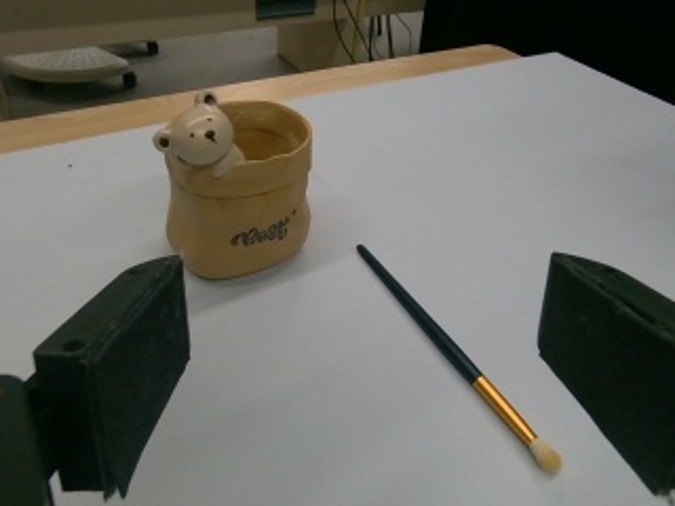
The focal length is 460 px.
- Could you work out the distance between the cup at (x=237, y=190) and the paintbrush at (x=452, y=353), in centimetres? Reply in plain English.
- About 13.7 cm.
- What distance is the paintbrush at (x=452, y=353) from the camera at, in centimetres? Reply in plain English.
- The depth is 23.9 cm.
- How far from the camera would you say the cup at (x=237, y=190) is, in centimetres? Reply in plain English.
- That's 22.4 cm.
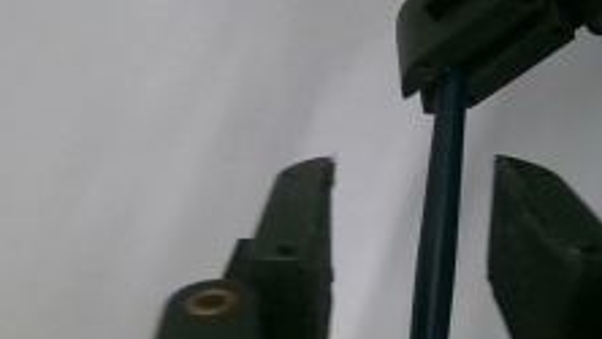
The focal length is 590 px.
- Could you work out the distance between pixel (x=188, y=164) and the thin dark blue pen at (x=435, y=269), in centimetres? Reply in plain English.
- About 12.2 cm.
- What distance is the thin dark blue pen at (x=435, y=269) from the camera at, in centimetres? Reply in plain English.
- The depth is 10.4 cm.
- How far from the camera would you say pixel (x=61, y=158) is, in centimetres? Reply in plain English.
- That's 20.9 cm.
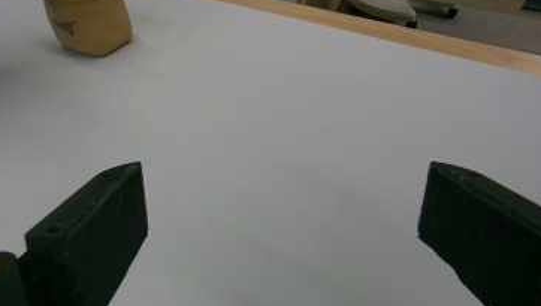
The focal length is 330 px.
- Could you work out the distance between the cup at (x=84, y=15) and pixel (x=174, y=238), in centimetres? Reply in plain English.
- About 25.0 cm.
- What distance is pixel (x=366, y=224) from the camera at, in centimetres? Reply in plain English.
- The depth is 20.3 cm.
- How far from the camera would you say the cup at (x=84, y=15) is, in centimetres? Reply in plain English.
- That's 30.6 cm.
